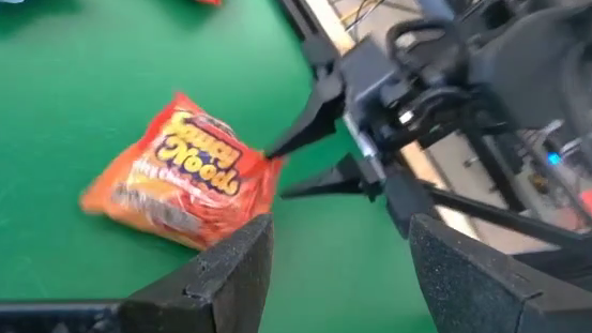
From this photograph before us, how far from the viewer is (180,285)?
64mm

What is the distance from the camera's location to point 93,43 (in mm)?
347

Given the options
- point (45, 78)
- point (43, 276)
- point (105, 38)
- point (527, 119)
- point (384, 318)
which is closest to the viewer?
point (527, 119)

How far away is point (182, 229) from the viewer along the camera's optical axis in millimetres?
283

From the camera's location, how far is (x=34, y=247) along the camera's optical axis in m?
0.244

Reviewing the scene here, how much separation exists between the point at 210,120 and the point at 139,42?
14.7cm

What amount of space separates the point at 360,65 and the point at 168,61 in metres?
0.243

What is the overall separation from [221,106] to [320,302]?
24.6 centimetres

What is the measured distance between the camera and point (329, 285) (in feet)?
1.251

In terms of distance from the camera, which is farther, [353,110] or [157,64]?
[157,64]

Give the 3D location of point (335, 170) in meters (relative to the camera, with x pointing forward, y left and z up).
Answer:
(0.276, -0.032, -0.003)

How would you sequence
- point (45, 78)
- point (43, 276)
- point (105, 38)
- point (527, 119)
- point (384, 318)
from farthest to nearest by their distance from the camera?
point (384, 318) → point (105, 38) → point (45, 78) → point (43, 276) → point (527, 119)

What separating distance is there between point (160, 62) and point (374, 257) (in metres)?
0.348

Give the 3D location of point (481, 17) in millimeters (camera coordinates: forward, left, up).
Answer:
(262, -144, 116)

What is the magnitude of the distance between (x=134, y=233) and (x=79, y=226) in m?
0.039

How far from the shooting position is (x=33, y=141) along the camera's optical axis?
274 mm

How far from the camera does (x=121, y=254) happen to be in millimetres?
273

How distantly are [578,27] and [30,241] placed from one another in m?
0.377

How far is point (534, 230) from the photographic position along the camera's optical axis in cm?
43.1

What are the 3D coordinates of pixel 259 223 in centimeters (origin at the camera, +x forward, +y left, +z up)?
(9.8, 1.0, -1.6)

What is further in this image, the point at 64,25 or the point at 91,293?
the point at 64,25

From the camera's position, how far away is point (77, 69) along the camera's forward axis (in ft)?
1.063

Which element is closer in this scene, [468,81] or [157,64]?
[468,81]
